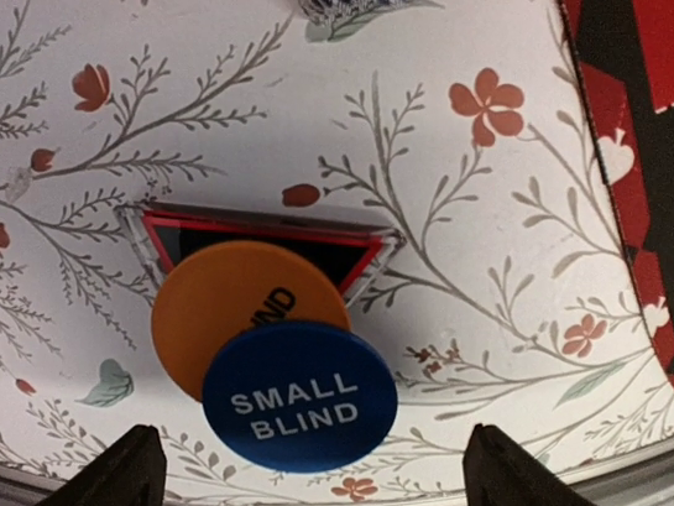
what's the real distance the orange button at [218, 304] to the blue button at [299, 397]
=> 2.9 centimetres.
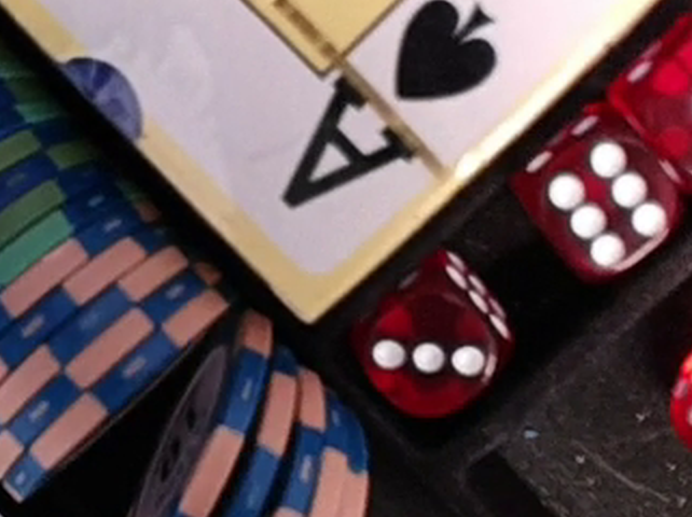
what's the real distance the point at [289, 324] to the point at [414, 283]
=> 1.6 centimetres.
